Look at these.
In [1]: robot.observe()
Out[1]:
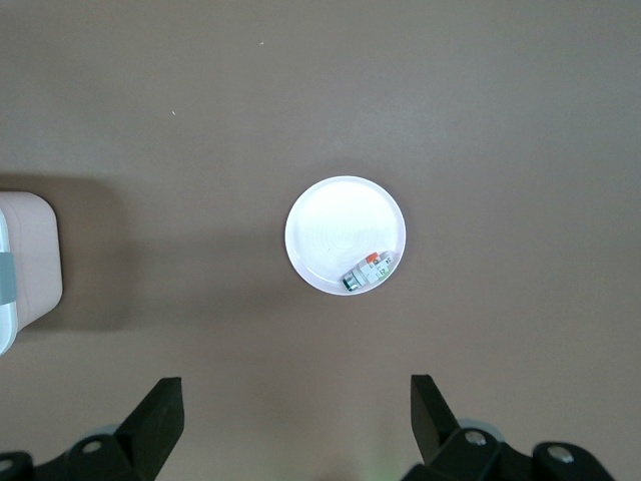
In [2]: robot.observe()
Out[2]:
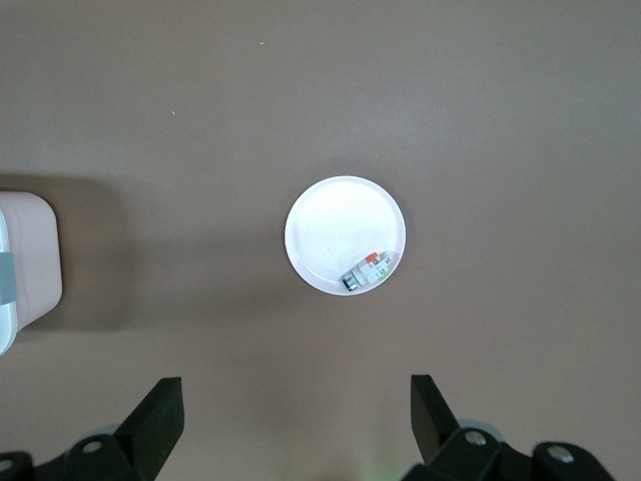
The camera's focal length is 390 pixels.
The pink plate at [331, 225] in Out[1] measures 18.6 centimetres across.
